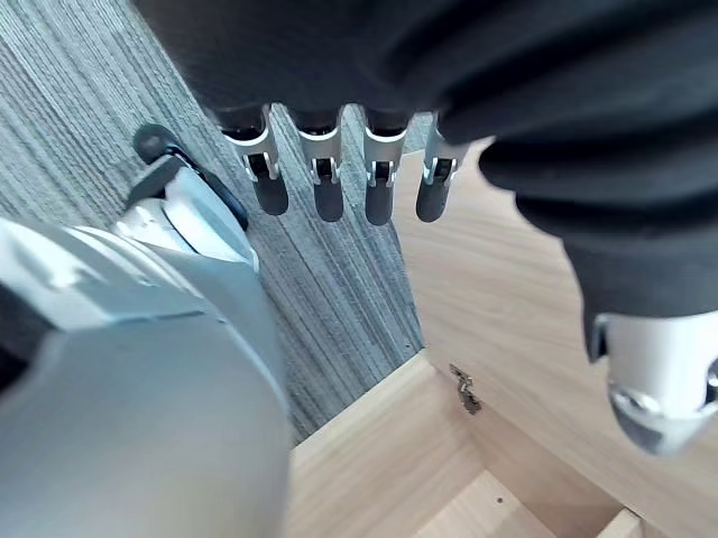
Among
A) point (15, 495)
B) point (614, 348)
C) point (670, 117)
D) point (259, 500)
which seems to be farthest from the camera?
point (259, 500)

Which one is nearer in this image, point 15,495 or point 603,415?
point 15,495

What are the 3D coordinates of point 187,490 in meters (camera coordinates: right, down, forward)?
(-0.065, 0.076, 0.122)

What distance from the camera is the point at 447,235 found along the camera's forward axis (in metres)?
0.498

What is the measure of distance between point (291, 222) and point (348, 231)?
111mm

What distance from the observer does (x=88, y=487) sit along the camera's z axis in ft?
0.312

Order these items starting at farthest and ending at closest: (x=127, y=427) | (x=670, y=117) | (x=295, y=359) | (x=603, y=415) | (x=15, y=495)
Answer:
(x=295, y=359) > (x=603, y=415) > (x=127, y=427) > (x=15, y=495) > (x=670, y=117)

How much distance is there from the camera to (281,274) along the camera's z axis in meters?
0.617

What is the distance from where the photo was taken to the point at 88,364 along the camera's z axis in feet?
0.366

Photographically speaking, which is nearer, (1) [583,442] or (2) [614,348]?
(2) [614,348]

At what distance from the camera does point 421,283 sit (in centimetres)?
63.2

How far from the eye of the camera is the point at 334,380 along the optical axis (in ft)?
2.329

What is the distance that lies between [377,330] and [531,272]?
40.0cm

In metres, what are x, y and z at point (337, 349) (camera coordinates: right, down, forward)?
(-0.065, 0.145, 0.698)

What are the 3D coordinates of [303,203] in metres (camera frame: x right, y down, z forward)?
(-0.117, -0.135, 0.609)

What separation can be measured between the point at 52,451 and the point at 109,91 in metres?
0.545

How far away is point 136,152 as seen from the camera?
48.9cm

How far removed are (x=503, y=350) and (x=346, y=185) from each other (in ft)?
1.287

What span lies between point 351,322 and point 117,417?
23.30 inches

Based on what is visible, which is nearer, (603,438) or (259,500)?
(259,500)

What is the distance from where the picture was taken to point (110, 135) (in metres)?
0.471

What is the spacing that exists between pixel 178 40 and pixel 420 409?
2.465ft

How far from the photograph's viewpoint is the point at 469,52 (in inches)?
1.82
